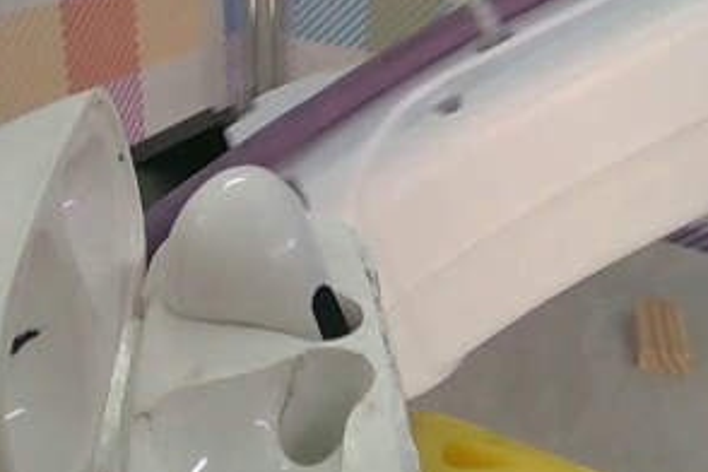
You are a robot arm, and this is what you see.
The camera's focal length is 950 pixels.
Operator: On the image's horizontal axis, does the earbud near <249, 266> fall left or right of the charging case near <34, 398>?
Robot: right
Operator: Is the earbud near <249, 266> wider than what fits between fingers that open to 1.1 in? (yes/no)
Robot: No.
